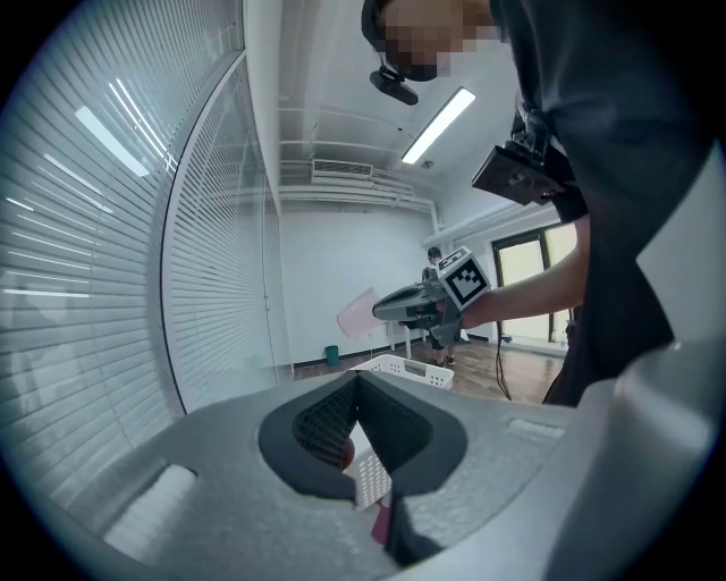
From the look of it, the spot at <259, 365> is 0.9 m from the camera.
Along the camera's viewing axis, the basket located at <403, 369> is 0.5 m out.
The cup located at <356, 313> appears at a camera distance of 0.3 m.
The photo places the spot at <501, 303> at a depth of 0.2 m.
